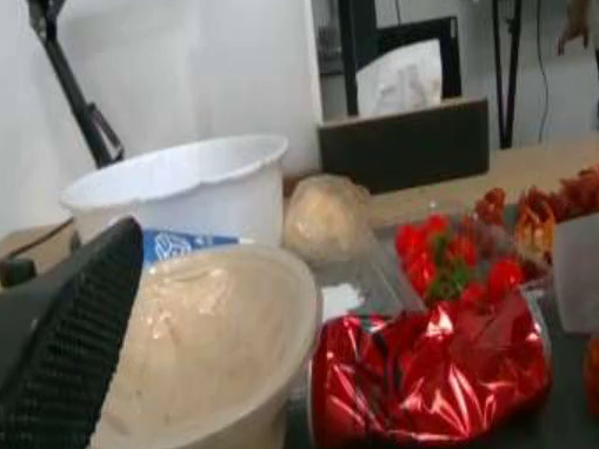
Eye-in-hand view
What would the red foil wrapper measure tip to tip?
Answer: ~13 cm
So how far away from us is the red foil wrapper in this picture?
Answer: ~32 cm
